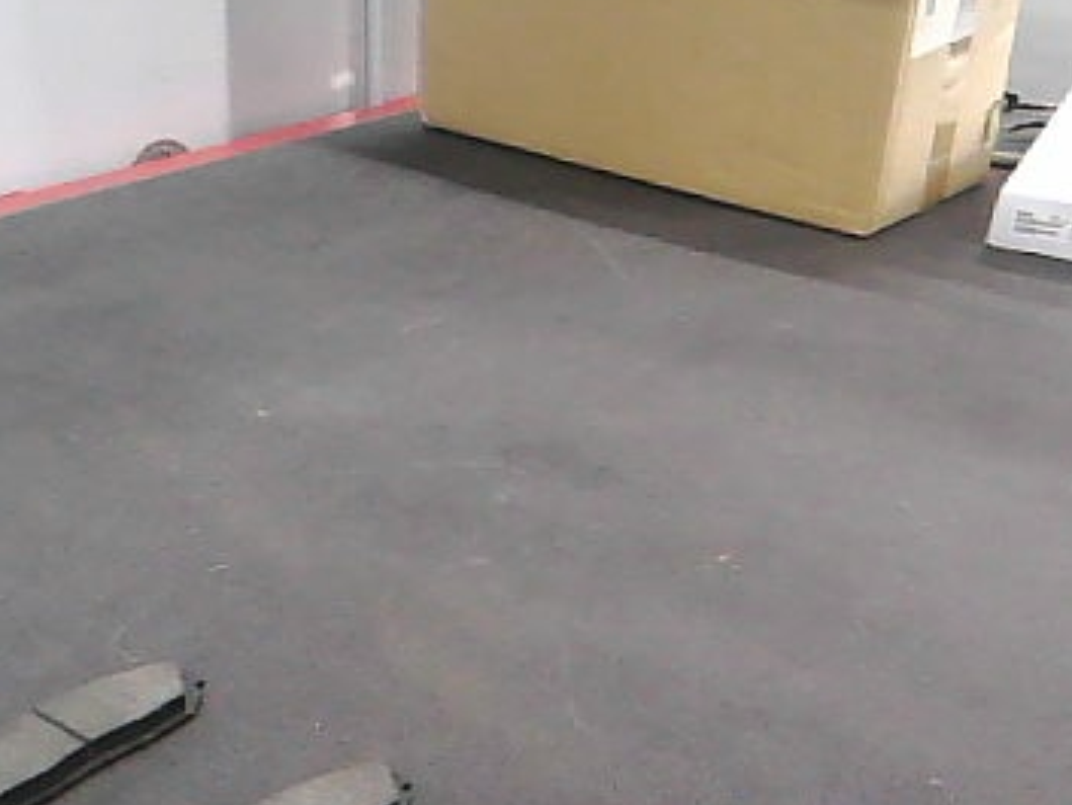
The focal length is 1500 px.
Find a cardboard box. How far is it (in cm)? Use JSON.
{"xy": [781, 65], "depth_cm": 117.3}
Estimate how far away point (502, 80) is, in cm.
131.7
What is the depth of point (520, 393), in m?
0.882
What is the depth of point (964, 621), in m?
0.691
